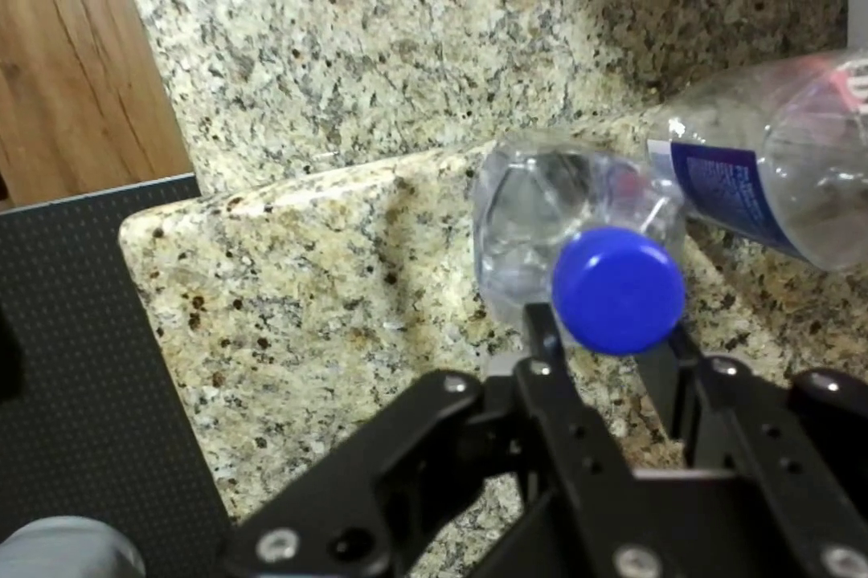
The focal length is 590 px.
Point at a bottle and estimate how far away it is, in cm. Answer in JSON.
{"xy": [829, 153], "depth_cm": 16.8}
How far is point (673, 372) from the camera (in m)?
0.143
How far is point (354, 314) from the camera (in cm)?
31.3
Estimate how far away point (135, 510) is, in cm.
131.9
